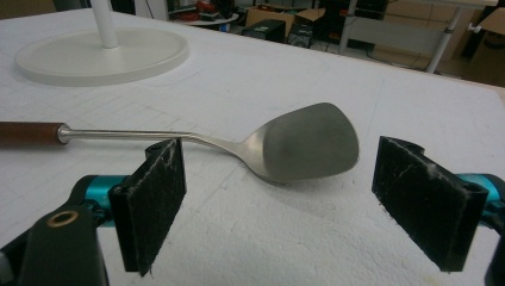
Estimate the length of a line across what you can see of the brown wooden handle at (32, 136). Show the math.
Actual span ≈ 1.5 cm
Edges: (32, 123), (32, 144)
Span in pixels = 144 - 123 = 21 px
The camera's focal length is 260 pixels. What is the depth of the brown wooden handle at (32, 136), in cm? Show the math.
Depth = focal length * actual span / span in pixels = 260 * 1.5 / 21 = 18.6 cm
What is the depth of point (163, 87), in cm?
28.1
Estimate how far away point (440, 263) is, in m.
0.068
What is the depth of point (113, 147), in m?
0.197
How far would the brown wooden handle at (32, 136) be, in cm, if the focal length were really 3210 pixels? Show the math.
Depth = focal length * actual span / span in pixels = 3210 * 1.5 / 21 = 229.3 cm
